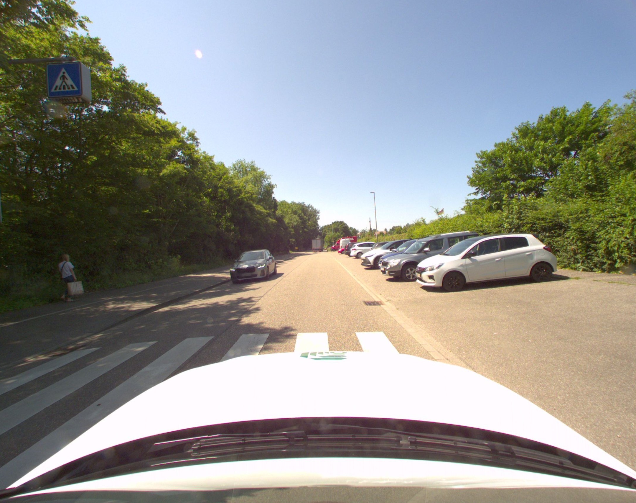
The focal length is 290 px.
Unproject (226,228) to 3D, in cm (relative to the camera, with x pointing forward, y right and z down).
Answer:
(3240, -1037, -261)

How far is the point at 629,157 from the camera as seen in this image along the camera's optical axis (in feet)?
31.5

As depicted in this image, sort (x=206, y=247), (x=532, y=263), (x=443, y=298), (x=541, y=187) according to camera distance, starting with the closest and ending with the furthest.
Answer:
(x=443, y=298), (x=532, y=263), (x=541, y=187), (x=206, y=247)

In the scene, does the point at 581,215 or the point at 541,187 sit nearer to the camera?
the point at 581,215

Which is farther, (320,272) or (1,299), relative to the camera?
(320,272)

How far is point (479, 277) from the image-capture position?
822cm

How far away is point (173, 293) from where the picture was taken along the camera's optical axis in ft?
35.8

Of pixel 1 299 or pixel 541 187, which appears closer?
pixel 1 299

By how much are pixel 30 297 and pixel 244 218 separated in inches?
1060

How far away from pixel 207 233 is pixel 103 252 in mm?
11358

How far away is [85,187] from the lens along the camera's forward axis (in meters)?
12.7

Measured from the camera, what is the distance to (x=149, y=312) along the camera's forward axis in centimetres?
835

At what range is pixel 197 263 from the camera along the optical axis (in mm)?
26151

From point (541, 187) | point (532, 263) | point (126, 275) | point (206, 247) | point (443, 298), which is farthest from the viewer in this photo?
point (206, 247)

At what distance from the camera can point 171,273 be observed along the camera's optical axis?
716 inches

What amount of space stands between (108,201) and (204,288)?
749 cm

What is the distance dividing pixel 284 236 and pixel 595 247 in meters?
60.6

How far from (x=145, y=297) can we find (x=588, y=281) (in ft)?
43.1

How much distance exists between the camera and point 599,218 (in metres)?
8.19

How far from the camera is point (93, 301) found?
9647 millimetres

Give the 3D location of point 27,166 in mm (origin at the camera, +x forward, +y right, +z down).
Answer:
(12353, -12599, -3628)

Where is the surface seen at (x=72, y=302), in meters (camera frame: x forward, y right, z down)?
(9.62, -8.17, 1.67)

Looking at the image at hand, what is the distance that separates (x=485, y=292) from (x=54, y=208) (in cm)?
1559
